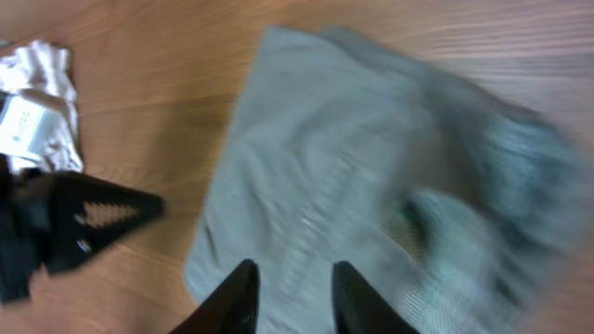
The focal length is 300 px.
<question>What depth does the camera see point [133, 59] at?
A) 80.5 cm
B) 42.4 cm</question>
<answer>B)</answer>
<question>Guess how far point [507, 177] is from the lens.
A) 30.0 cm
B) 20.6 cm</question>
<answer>B)</answer>
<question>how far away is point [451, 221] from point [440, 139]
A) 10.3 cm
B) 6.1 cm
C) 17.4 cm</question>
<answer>B)</answer>
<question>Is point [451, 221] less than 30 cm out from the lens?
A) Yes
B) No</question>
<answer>A)</answer>
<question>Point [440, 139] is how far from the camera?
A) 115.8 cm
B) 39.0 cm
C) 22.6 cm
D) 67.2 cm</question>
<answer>C)</answer>
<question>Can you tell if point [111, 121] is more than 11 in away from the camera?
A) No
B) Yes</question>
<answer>B)</answer>
